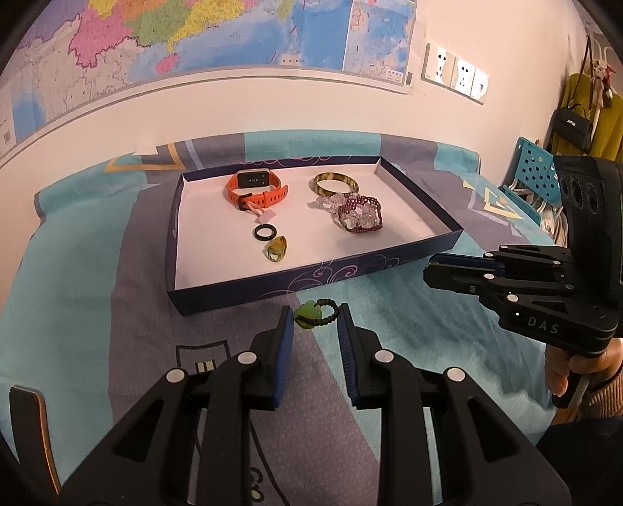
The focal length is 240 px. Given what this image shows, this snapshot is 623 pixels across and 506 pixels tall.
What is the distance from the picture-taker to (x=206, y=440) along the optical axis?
0.137 feet

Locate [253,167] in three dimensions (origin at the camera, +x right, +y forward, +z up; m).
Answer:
(-0.079, 0.291, 0.109)

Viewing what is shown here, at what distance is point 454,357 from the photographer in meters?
0.16

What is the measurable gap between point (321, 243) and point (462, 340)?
0.17 m

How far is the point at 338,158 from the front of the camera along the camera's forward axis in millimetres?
329

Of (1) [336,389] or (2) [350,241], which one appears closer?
(1) [336,389]

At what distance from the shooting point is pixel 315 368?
5.93 inches

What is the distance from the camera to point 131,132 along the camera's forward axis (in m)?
0.26

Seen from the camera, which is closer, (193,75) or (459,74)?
(193,75)

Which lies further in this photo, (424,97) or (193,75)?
(424,97)

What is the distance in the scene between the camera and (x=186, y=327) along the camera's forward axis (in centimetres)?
15.7

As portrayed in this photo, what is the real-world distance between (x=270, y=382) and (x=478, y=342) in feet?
0.64

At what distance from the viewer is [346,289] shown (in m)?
0.20

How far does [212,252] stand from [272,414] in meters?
0.15

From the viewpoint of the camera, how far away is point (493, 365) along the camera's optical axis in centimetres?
15.1

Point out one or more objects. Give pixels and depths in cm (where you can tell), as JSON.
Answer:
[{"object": "blue perforated chair", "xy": [537, 171]}, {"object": "orange watch", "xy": [256, 189]}, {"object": "purple bead bracelet", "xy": [358, 216]}, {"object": "amber pendant", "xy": [276, 249], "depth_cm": 21.1}, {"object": "dark beaded band", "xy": [313, 314]}, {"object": "dark blue box", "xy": [272, 286], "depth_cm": 17.5}]

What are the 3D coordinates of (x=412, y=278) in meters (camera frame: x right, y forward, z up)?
(0.095, 0.218, -0.027)

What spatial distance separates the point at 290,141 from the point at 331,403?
14.28 inches
